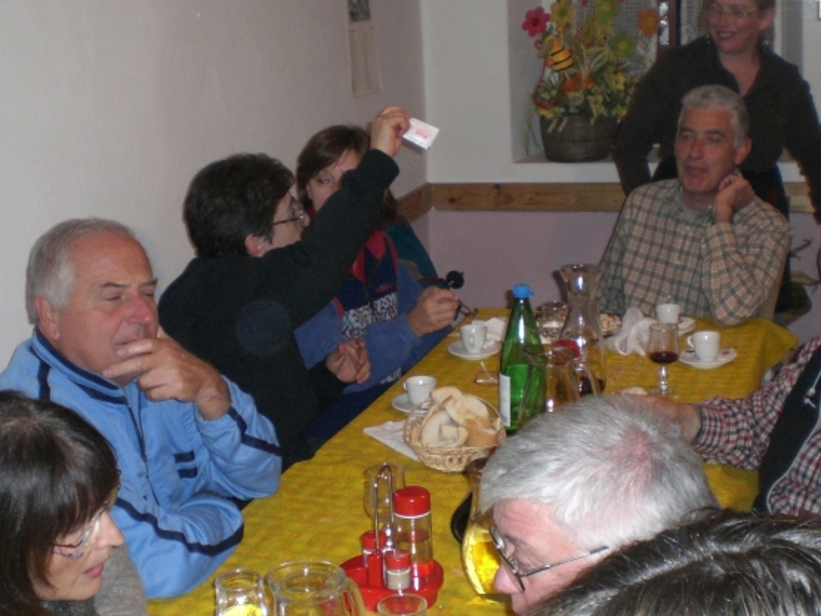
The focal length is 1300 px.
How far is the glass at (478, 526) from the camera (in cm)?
181.9
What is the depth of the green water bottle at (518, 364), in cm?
241.3
